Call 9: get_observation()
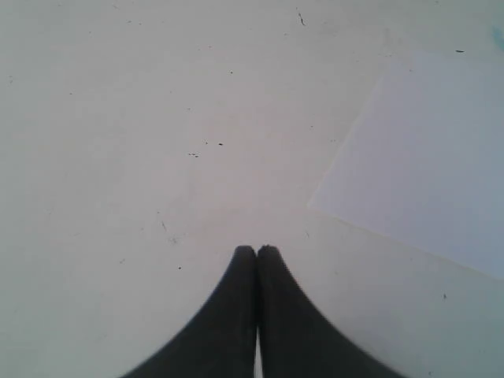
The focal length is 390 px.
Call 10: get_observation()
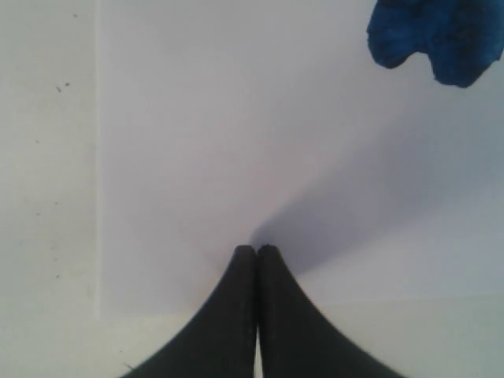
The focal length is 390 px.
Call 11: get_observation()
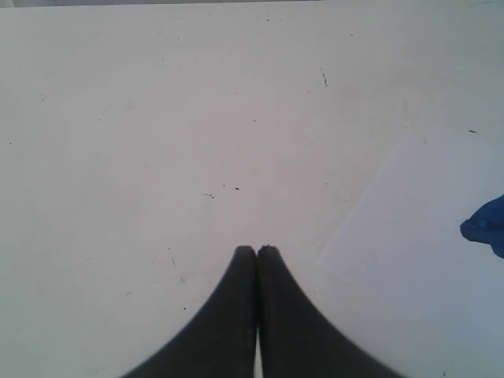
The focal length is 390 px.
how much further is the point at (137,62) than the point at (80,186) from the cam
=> 17.3 cm
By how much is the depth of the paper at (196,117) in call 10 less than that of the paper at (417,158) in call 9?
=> 17.3 cm
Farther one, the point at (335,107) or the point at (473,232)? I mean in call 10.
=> the point at (473,232)
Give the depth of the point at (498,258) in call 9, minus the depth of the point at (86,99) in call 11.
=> -22.1 cm
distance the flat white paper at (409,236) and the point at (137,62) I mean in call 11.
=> 39.8 cm
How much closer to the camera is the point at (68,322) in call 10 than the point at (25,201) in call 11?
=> 21.0 cm
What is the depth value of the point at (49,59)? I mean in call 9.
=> 45.6 cm
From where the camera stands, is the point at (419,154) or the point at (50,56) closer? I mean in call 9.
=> the point at (419,154)
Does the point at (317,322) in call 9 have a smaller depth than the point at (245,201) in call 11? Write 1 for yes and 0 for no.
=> 1
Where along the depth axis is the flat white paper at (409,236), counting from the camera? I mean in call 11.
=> 29.2 cm
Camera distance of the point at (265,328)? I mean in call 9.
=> 8.3 cm
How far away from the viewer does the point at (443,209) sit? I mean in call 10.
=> 14.0 cm
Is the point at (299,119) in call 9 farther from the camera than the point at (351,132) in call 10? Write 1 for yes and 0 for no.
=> 1
